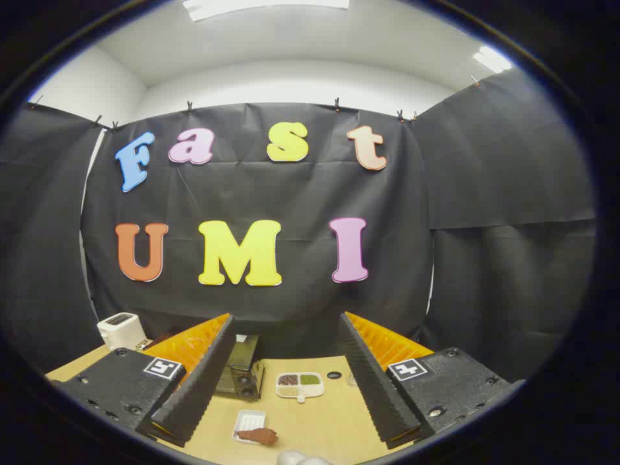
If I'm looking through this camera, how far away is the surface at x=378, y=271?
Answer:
Looks like 34.1 in.
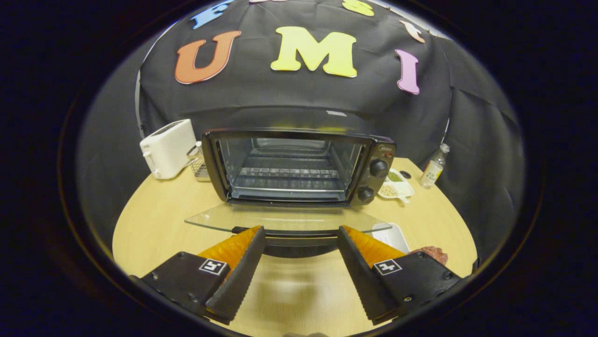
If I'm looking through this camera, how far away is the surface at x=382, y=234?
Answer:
Looks like 10.7 in.
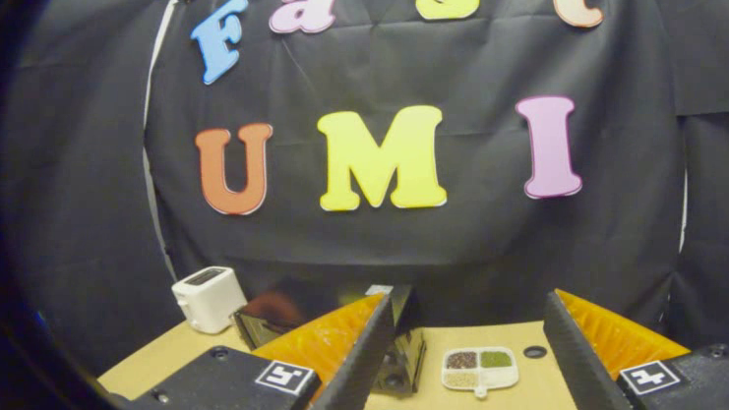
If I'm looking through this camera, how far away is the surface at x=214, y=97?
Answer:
Looks like 38.9 in.
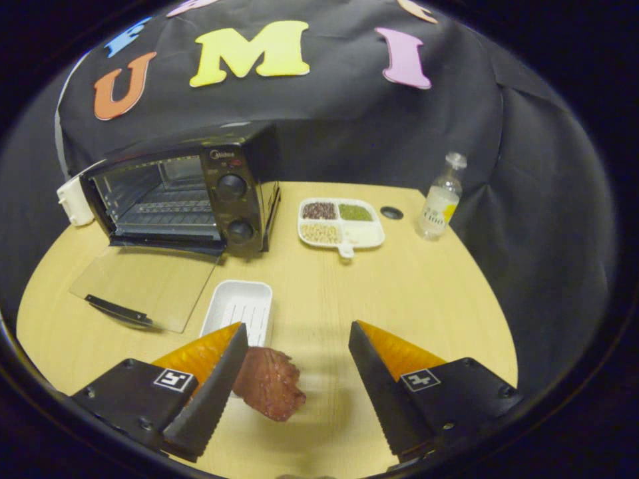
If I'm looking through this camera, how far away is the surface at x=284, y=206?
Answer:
Looks like 18.7 in.
